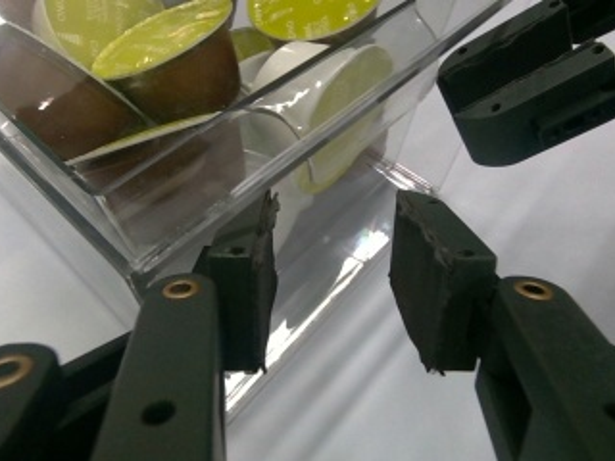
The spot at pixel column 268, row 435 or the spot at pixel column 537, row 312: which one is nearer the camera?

the spot at pixel column 537, row 312

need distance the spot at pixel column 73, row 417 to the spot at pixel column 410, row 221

2.8 inches

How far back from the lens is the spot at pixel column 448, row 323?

3.1 inches

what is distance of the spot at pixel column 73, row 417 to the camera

2.4 inches

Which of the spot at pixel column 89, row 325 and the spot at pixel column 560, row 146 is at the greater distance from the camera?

the spot at pixel column 560, row 146

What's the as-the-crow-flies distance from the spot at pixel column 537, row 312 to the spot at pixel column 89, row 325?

6.5 inches

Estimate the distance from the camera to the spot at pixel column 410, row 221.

3.6 inches

